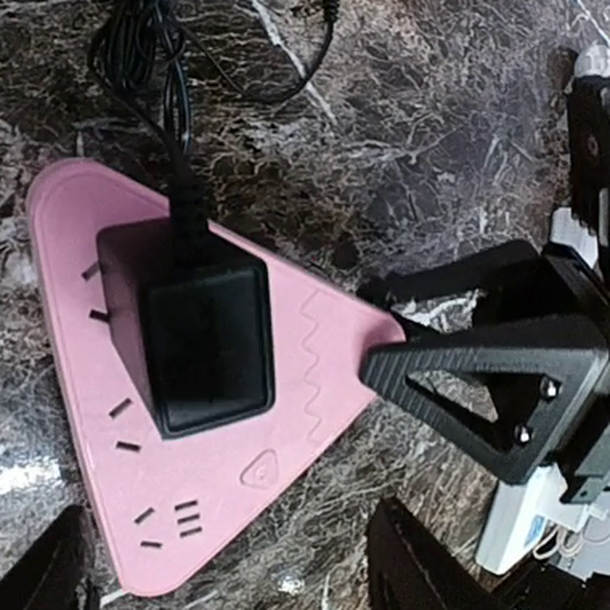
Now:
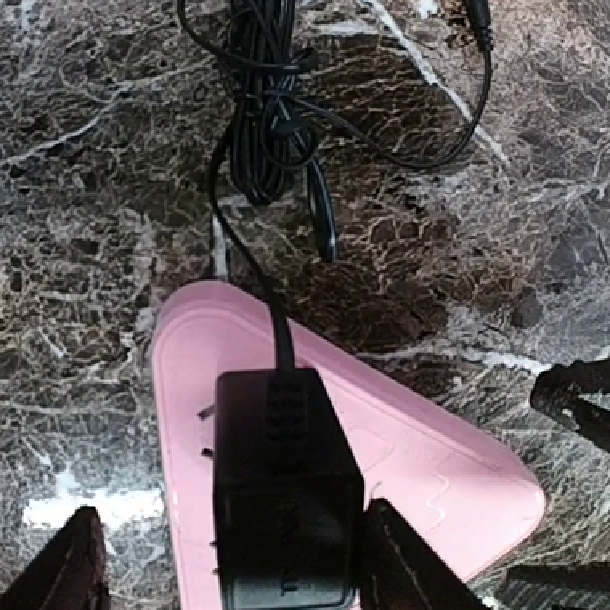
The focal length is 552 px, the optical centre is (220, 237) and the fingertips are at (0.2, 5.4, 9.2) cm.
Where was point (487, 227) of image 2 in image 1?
[313, 174]
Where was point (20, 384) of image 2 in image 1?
out of view
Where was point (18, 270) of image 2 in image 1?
out of view
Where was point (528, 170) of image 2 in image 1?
[352, 130]
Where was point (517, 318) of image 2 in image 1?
[337, 259]
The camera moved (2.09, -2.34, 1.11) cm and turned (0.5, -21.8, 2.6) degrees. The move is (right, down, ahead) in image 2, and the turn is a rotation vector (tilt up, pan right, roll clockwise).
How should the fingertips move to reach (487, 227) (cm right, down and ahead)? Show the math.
Same point in image 1: (313, 174)
Lens distortion: large, but it has little effect on this depth
Without the rotation = (313, 174) rotated by (-0.5, 21.8, -2.6) degrees = (553, 160)
Parallax in y = 160 - 227 = -67 px
Pixels from centre = 160 - 237 = -77 px
Depth = (focal length × move down - pixels from centre × move ahead) / parallax = (552 × (-2.34) - (-77) × 1.11) / (-67) = (-1291.68 - (-85.47)) / (-67) = -1206.21 / (-67) = 18.0 cm
Right of the camera ≈ 9.5 cm
Down from the camera ≈ -0.4 cm
Offset = (right, down, depth) - fingertips = (9.5, -0.4, 18.0) - (0.2, 5.4, 9.2) = (9.3, -5.8, 8.8) cm
Between the fingers? no
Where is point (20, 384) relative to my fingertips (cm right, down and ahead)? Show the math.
Same point in image 1: out of view, so can't triangulate
Depth ≈ 15.4 cm
Right of the camera ≈ -6.0 cm
Down from the camera ≈ 4.4 cm
Offset = (right, down, depth) - fingertips = (-6.0, 4.4, 15.4) - (0.2, 5.4, 9.2) = (-6.2, -1.0, 6.2) cm
Between the fingers? no
